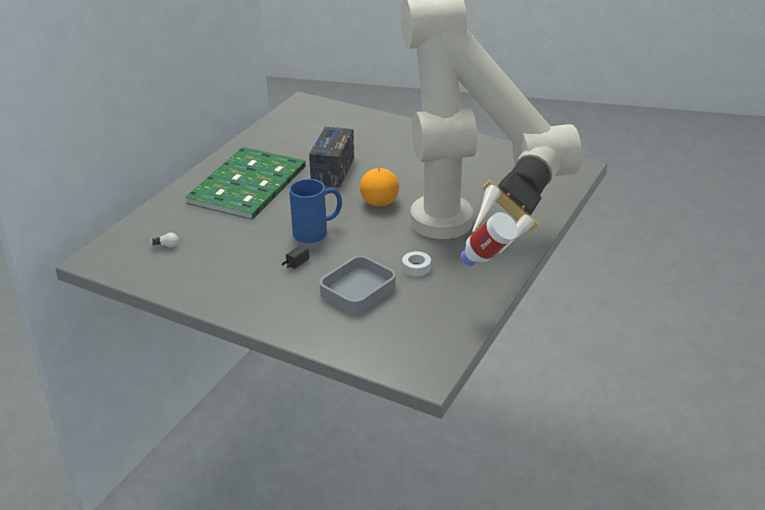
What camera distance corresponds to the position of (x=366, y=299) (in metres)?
1.679

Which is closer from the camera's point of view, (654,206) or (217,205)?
(217,205)

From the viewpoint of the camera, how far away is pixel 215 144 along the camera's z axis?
2339mm

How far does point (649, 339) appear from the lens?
2782 mm

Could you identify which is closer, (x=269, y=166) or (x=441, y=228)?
(x=441, y=228)

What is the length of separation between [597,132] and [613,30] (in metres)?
0.419

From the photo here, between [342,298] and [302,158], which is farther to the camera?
[302,158]

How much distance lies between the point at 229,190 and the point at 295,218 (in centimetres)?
22.7

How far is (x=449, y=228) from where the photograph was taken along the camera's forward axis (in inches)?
72.89

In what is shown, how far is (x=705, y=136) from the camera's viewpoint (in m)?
3.787

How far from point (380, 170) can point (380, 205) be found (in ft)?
0.232

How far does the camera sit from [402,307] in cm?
169.6

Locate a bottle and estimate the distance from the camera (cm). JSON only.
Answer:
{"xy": [489, 239], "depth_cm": 156.2}

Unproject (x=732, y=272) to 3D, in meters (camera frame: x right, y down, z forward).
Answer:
(1.108, 0.057, 3.045)

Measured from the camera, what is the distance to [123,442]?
2329 millimetres

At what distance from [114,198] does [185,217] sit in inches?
8.40

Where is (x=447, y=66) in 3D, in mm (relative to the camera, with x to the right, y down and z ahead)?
(119, -344, 1756)

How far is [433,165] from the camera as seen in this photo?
5.928 ft
